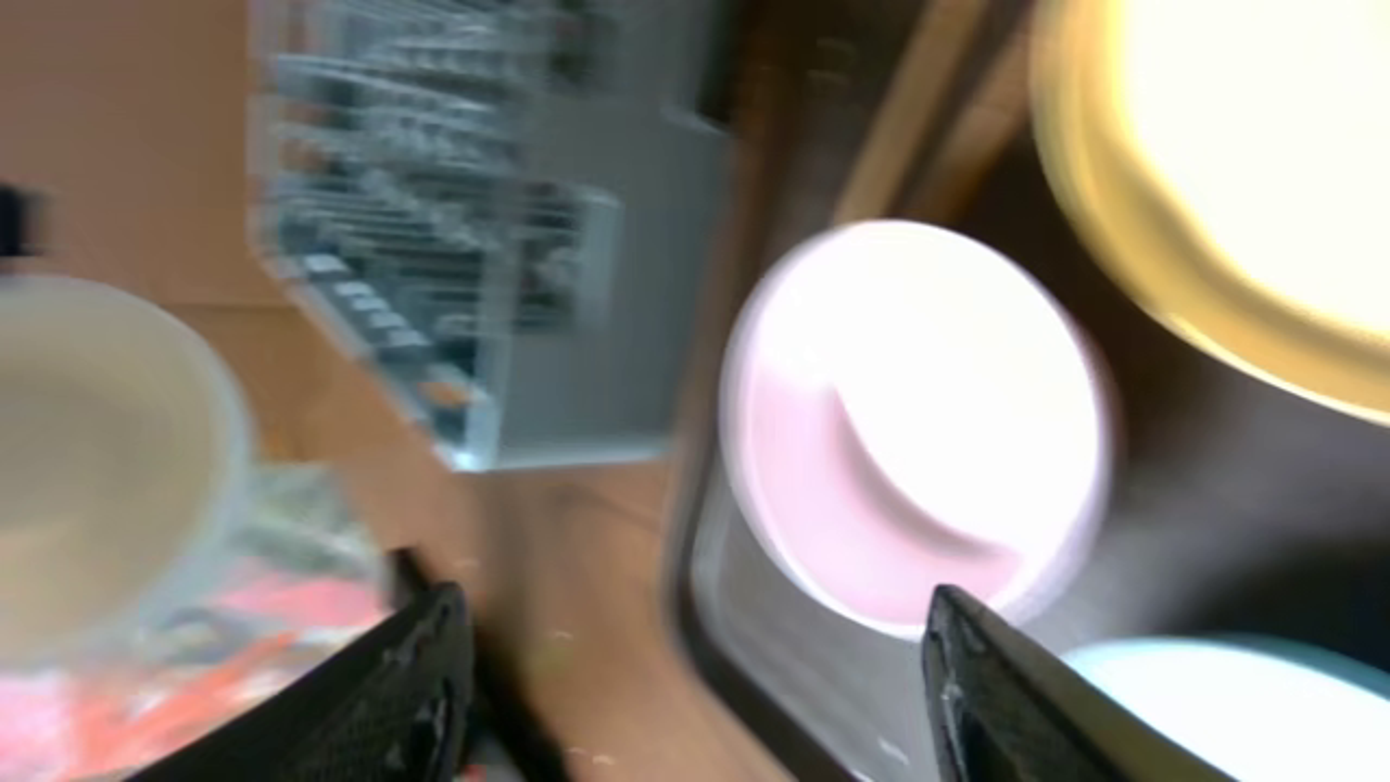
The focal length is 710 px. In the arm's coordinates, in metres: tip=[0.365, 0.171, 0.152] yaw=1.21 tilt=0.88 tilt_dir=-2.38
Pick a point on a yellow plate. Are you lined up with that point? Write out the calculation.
Yellow plate: at (1325, 361)
Spot straight below the gripper: (1096, 479)
Offset right in the image ≈ 0.047 m
Offset up in the image ≈ 0.036 m
Image right, in the arm's axes = (cos(yaw), sin(yaw)) = (cos(1.21), sin(1.21)) = (0.353, 0.936)
Image up, in the arm's axes = (-sin(yaw), cos(yaw)) = (-0.936, 0.353)
Move = offset right × image right + offset up × image up = 0.047 × (0.353, 0.936) + 0.036 × (-0.936, 0.353) = (-0.017, 0.057) m
Target = tip + move = (0.365, 0.171) + (-0.017, 0.057) = (0.348, 0.228) m
Distance to move = √((-0.017)² + 0.057²) = 0.059 m
Lined up (within 0.02 m)? 0.059 ≥ 0.02, so no
